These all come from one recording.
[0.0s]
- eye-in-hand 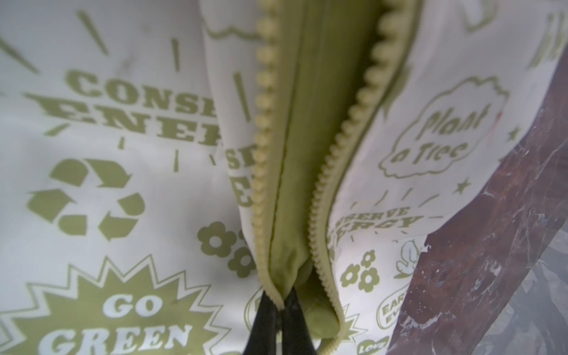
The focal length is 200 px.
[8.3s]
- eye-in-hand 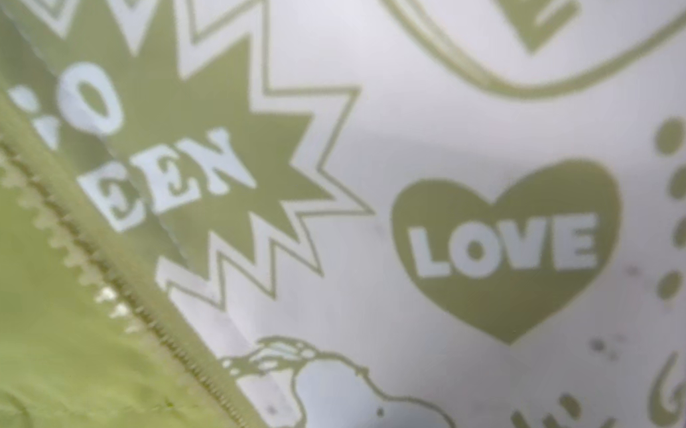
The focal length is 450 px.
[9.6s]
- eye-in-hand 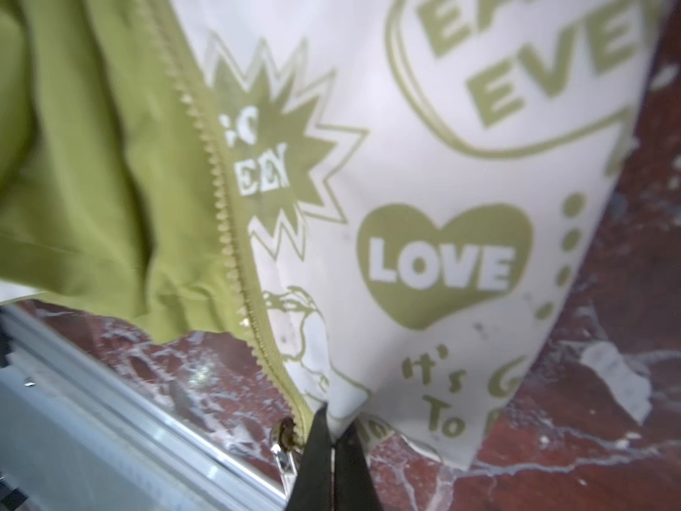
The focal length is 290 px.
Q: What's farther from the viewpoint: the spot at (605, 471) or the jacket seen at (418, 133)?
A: the spot at (605, 471)
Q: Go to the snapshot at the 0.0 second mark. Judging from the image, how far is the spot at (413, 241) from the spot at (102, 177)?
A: approximately 17.2 cm
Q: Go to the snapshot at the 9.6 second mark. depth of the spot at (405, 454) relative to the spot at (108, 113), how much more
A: approximately 2.2 cm
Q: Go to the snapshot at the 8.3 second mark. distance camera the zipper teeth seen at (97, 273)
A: approximately 8.6 cm
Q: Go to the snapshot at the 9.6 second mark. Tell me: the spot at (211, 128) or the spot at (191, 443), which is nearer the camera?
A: the spot at (211, 128)
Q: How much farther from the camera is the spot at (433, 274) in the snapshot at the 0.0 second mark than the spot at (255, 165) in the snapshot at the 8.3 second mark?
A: 14.4 cm
